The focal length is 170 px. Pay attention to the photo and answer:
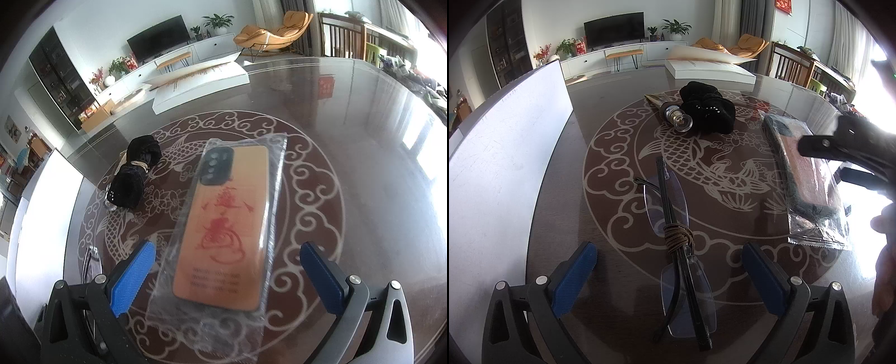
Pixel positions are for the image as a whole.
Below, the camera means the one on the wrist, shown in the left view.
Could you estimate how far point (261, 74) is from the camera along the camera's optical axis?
0.300 m

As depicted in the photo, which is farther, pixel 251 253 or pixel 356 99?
pixel 356 99

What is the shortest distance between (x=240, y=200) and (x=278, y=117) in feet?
0.461

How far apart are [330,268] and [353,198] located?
0.092 meters

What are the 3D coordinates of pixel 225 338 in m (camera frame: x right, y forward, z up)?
(0.000, 0.098, -0.112)

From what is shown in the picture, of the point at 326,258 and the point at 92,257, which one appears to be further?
the point at 92,257

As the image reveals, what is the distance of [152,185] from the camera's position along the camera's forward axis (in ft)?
0.653

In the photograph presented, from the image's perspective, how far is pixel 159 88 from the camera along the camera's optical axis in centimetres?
33.8

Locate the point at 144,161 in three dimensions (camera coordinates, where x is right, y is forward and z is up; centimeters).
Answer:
(-10.1, 19.7, 3.8)

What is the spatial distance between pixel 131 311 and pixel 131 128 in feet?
1.104

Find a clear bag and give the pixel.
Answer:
(224,224)

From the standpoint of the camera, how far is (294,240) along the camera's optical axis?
0.128m

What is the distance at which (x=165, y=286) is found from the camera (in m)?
0.131

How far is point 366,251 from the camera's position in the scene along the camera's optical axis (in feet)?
0.337

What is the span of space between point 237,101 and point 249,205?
198 mm

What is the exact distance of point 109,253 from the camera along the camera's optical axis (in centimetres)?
16.3

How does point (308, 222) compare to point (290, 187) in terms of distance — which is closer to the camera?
point (308, 222)

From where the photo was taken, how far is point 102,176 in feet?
0.812
